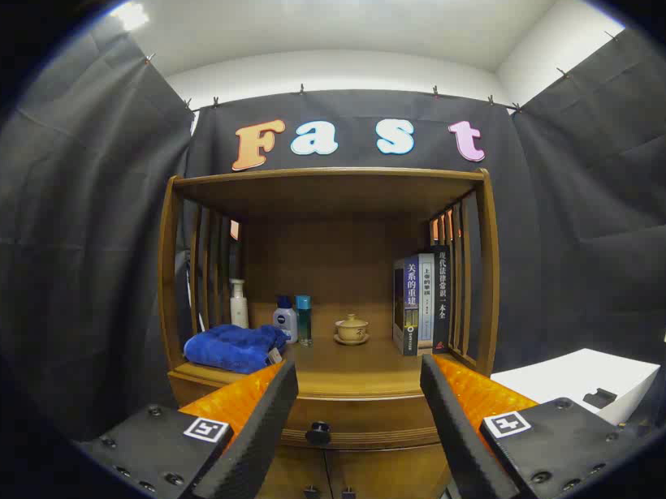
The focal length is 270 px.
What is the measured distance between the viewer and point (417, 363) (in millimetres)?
470

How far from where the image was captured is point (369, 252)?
0.74m

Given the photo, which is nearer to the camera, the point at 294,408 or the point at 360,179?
the point at 294,408

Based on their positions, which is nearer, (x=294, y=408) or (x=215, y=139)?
(x=294, y=408)

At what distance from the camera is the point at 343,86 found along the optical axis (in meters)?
1.45

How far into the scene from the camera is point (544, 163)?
3.472ft

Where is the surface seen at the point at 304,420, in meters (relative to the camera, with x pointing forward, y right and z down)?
(0.339, -0.054, 0.312)

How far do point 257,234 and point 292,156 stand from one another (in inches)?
28.47

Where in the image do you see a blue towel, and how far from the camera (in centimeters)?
[235, 346], 44.3 centimeters

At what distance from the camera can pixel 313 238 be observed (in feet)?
2.50

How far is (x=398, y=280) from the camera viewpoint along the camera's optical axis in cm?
62.5

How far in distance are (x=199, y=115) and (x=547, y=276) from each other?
239.4 cm

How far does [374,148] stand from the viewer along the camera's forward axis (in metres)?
1.27

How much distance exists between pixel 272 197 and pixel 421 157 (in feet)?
3.29

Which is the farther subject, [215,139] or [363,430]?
[215,139]

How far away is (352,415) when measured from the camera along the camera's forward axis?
337 millimetres

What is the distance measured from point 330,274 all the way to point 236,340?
0.35 m

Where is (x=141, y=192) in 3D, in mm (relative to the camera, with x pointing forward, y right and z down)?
(1002, -925, -312)

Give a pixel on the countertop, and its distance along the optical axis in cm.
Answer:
(361,366), 48.2 cm
